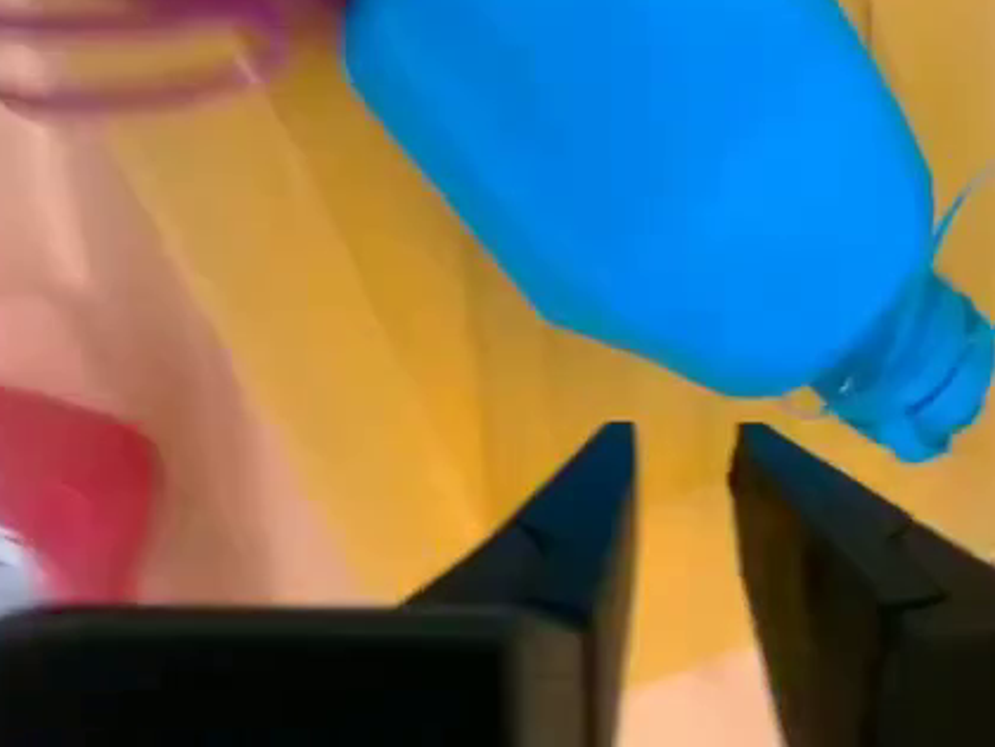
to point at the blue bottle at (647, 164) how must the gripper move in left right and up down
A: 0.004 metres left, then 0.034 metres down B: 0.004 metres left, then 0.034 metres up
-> B: 0.004 metres left, then 0.034 metres up
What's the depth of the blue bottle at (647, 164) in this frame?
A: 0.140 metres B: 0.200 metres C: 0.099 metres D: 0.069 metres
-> A: 0.140 metres
